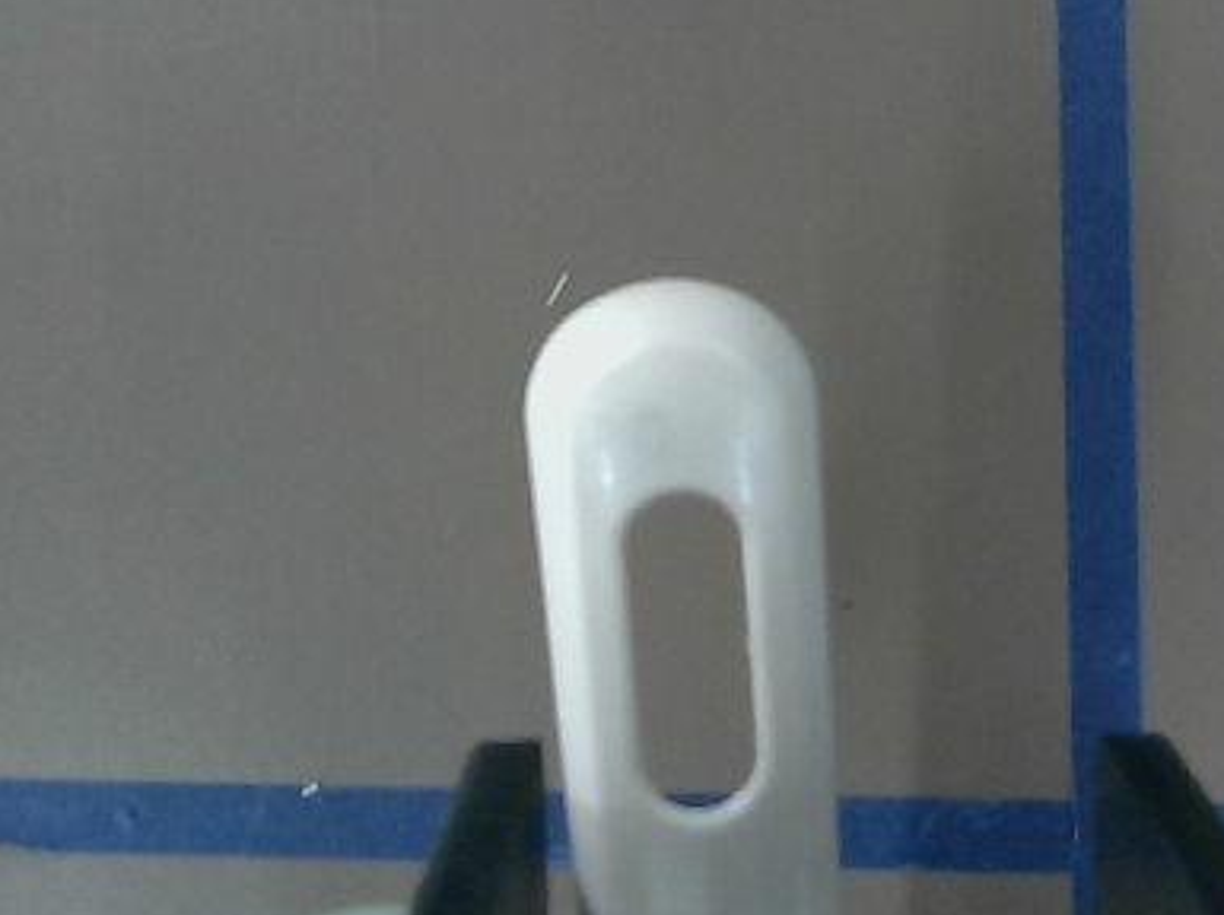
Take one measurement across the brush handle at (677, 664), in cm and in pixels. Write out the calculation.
Real size: about 3.6 cm
Edges: (556, 670), (825, 657)
Size in the image = sqrt((825 - 556)^2 + (670 - 657)^2) = 269 px
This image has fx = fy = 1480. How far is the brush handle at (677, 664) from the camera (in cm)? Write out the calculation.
Depth = focal length * real size / size in the image = 1480 * 3.6 / 269 = 19.8 cm
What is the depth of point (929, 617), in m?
0.20
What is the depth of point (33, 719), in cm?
20.5
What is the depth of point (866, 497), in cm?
20.5
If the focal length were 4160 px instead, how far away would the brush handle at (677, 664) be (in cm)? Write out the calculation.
Depth = focal length * real size / size in the image = 4160 * 3.6 / 269 = 55.7 cm
